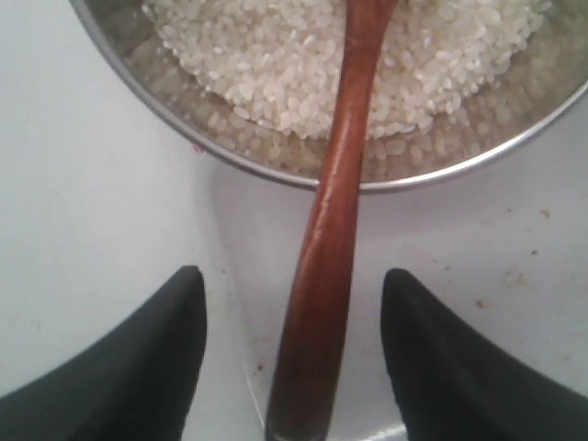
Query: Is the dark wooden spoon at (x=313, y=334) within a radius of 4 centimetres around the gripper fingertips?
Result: Yes
